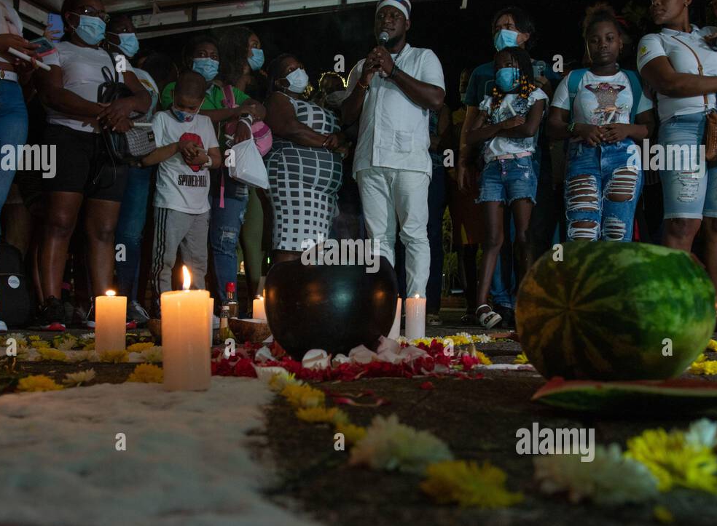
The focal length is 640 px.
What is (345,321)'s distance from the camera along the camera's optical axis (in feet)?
8.73

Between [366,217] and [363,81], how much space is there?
94 cm

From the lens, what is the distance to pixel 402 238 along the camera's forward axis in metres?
4.62

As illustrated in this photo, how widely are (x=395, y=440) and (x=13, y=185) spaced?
16.5 ft

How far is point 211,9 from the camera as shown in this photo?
648 cm

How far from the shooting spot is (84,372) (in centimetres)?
222

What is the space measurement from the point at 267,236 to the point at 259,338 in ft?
8.69

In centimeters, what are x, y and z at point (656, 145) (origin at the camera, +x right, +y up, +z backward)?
(211, 83, -465)

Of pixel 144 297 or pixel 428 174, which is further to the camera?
pixel 144 297

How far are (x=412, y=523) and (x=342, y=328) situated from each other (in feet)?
5.69

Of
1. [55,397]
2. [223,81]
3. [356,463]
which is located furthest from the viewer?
[223,81]

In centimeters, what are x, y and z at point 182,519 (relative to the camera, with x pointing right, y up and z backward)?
(-25, -37, -91)

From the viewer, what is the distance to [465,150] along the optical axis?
5.54 metres

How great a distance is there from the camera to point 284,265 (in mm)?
2755

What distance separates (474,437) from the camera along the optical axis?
1.48 metres

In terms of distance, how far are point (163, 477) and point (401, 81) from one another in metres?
3.79

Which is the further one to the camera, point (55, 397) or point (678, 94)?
point (678, 94)

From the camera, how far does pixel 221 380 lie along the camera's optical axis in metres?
2.24

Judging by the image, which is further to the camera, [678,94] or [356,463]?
[678,94]

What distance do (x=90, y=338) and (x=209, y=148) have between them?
2052 mm

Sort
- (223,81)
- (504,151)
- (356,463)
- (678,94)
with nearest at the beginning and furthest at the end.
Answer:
(356,463), (678,94), (504,151), (223,81)

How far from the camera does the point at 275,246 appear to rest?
15.5 feet

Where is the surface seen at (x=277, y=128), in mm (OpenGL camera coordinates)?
(-610, 1015, -4886)
